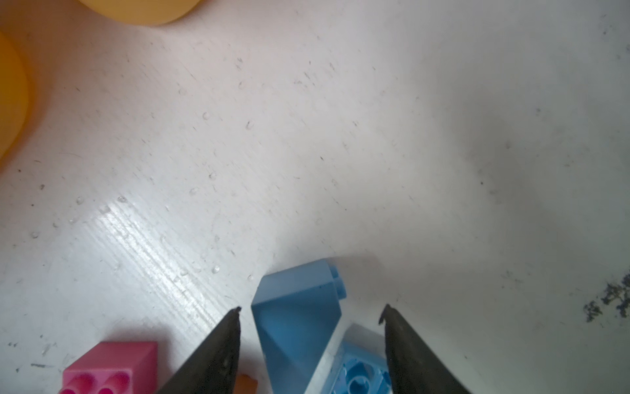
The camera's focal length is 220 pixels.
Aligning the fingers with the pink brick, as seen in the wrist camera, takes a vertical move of 3.0 centimetres down.
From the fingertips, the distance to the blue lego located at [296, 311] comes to 0.9 centimetres.
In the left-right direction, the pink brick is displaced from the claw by 9.6 centimetres to the left.
